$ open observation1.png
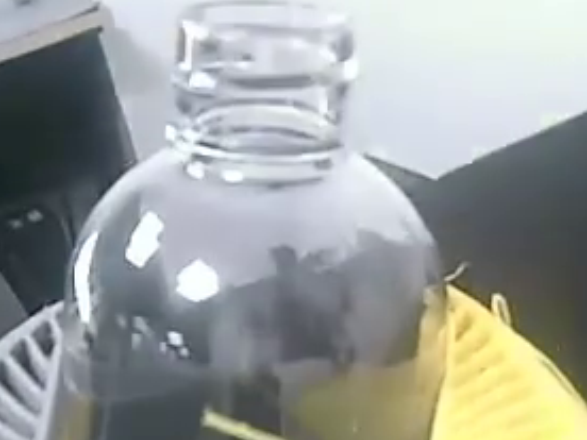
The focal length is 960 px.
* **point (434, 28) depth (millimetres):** 967
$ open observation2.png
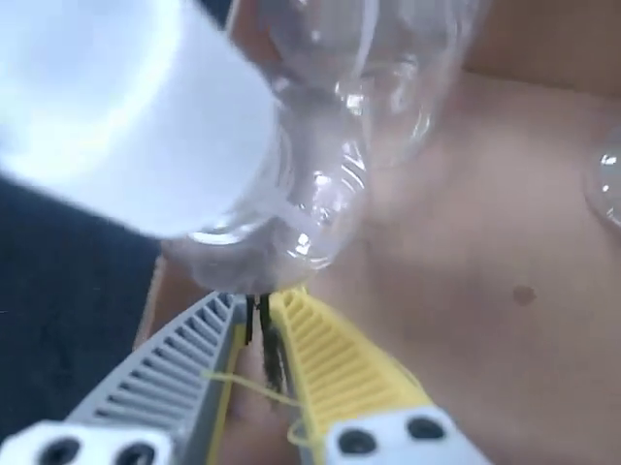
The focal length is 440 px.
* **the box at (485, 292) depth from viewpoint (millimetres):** 148
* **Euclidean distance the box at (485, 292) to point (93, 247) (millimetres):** 152
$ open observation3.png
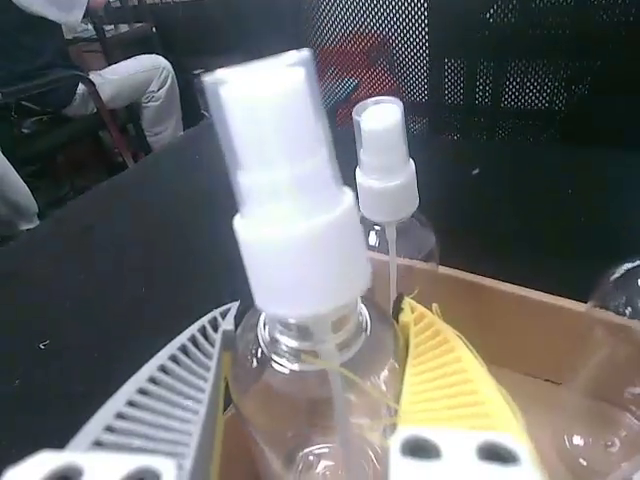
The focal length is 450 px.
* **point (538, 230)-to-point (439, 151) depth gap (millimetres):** 121
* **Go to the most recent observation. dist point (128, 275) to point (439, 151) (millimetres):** 309
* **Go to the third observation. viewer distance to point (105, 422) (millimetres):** 81
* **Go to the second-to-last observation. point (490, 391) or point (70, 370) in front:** point (490, 391)
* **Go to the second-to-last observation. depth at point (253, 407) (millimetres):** 160
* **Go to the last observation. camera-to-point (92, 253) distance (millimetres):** 387
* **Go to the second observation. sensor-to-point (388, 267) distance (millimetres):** 155
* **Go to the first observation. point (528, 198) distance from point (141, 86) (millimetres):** 879
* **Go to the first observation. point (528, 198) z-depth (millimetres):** 596
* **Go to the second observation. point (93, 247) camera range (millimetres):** 183
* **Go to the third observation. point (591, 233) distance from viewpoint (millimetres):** 321
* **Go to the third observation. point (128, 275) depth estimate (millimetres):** 355
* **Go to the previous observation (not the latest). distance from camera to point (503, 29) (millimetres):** 128
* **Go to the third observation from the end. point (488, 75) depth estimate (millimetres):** 942
